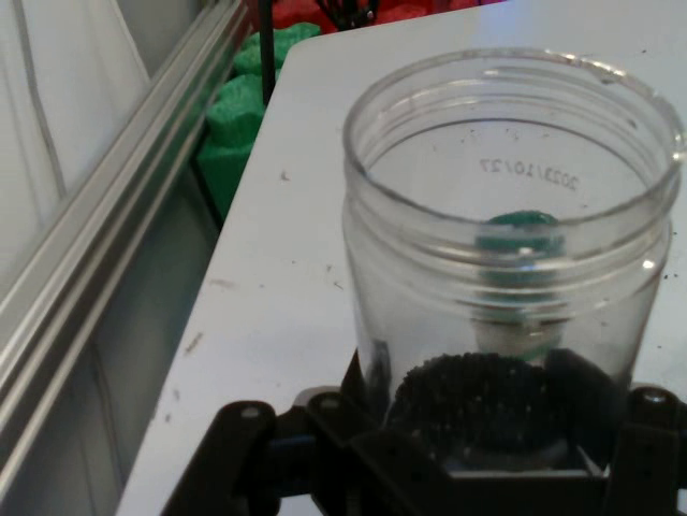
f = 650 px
**Question:** Out of the surface at (41, 165) and the surface at (205, 187), which one is the farther away?
**Answer:** surface at (205, 187)

**Question:** Does the surface at (50, 219) or the surface at (76, 42) sit farther from the camera?
**Answer:** surface at (76, 42)

**Question:** From the camera's viewpoint, is the surface at (523, 37) closer in than the surface at (217, 131)? (Y/N)
**Answer:** Y

**Question:** How far is the surface at (140, 42) from me, looking through this camera? Report lengths in centimetres.
**Answer:** 81.9

**Question:** How much distance lies between the surface at (41, 165) and the surface at (50, 219), point to point? Report lengths in centimetres.
**Answer:** 6.0

